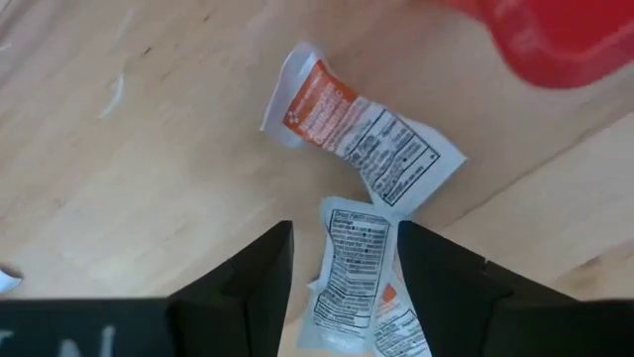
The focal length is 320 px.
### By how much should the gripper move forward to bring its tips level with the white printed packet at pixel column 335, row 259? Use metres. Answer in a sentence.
Looking down the gripper's axis, the fingertips are behind the white printed packet at pixel column 335, row 259 by 0.005 metres.

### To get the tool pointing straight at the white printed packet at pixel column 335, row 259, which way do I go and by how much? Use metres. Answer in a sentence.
The end effector points straight at the white printed packet at pixel column 335, row 259 after shifting 0.004 metres to the left and 0.012 metres down.

